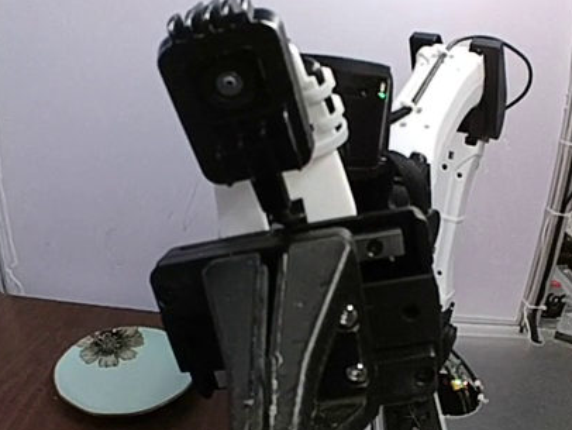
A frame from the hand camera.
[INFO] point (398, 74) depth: 0.670 m
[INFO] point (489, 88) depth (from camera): 0.424 m
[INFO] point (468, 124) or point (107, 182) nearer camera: point (468, 124)
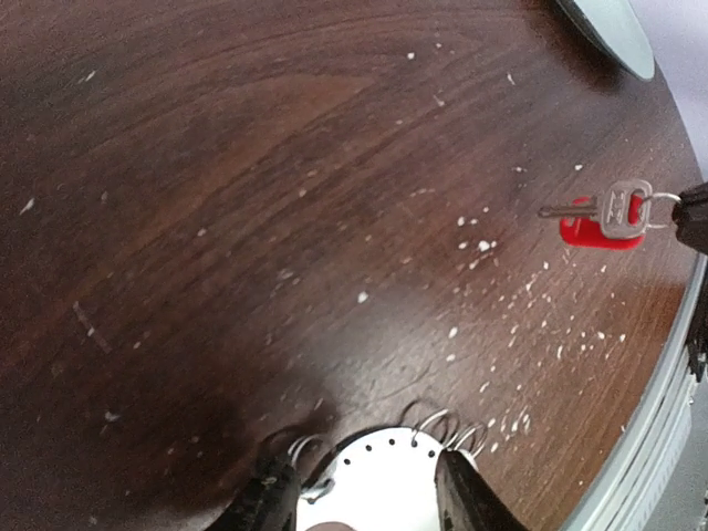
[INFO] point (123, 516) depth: 0.086 m
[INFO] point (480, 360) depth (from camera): 0.149 m
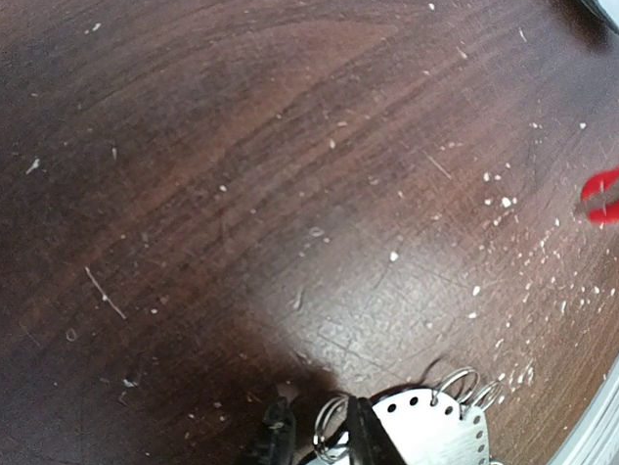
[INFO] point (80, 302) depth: 0.077 m
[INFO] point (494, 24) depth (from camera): 0.125 m
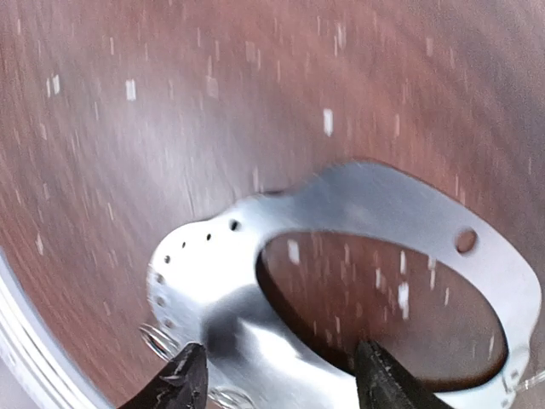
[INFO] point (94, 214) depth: 0.106 m
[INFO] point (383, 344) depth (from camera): 0.091 m
